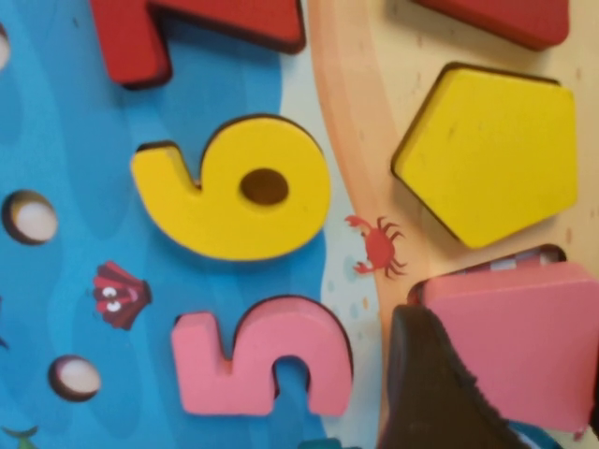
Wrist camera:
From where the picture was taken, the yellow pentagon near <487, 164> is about 11.1 cm away.
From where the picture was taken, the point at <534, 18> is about 10.5 cm away.
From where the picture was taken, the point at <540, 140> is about 11.0 cm away.
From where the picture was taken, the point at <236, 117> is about 11.6 cm away.
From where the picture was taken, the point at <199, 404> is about 12.5 cm away.
